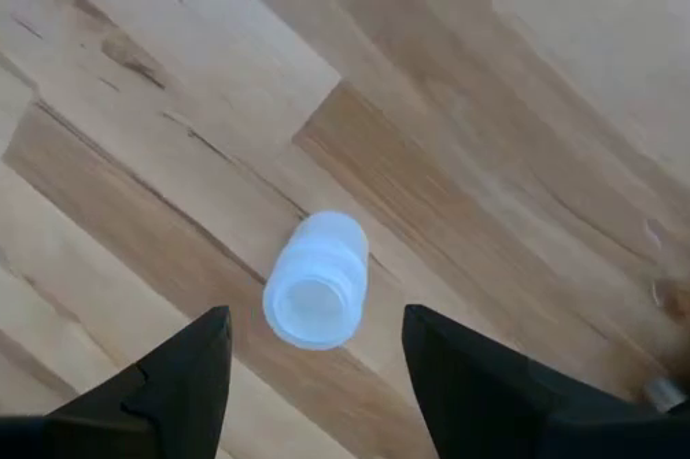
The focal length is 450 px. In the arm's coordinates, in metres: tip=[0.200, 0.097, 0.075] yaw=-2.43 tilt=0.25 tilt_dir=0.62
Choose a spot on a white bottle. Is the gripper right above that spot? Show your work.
White bottle: at (316, 280)
Where the gripper would land: (337, 290)
Offset right in the image ≈ -0.007 m
Offset up in the image ≈ 0.003 m
Image right, in the arm's axes = (cos(yaw), sin(yaw)) = (cos(-2.43), sin(-2.43)) = (-0.757, -0.653)
Image up, in the arm's axes = (-sin(yaw), cos(yaw)) = (0.653, -0.757)
Move = offset right × image right + offset up × image up = -0.007 × (-0.757, -0.653) + 0.003 × (0.653, -0.757) = (0.007, 0.002) m
Target = tip + move = (0.200, 0.097) + (0.007, 0.002) = (0.207, 0.099) m
Distance to move = √(0.007² + 0.002²) = 0.007 m
Lined up (within 0.02 m)? 0.007 < 0.02, so yes
